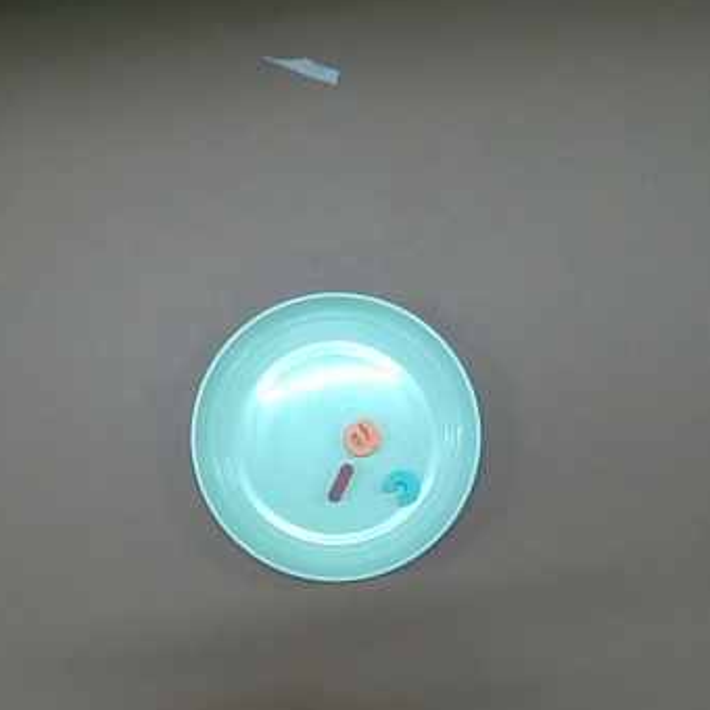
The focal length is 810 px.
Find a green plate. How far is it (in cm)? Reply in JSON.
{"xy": [320, 364], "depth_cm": 56.9}
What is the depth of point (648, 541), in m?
0.574
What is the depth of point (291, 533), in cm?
57.0
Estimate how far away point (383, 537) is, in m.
0.567
